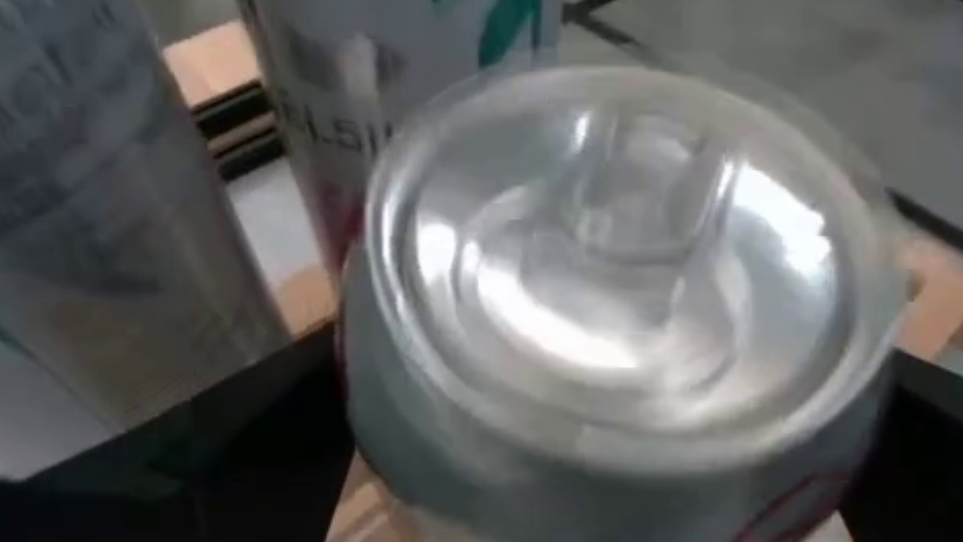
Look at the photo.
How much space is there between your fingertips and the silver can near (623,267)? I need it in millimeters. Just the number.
46
